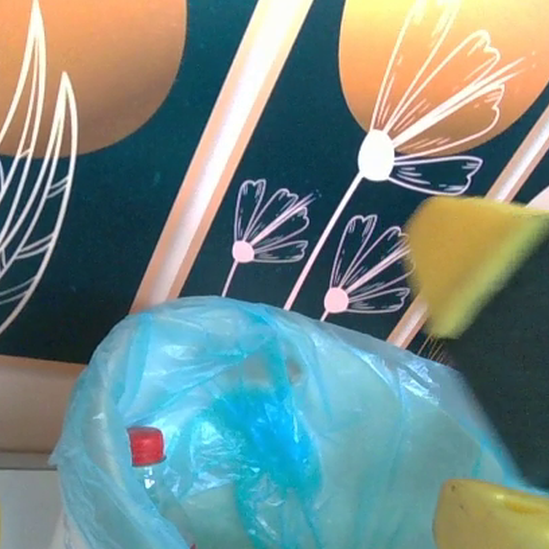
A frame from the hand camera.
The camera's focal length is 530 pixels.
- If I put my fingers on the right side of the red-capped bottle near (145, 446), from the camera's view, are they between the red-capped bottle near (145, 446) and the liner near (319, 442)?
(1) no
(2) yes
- 2
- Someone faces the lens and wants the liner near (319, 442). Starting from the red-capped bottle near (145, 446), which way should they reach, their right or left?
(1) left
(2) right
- 1
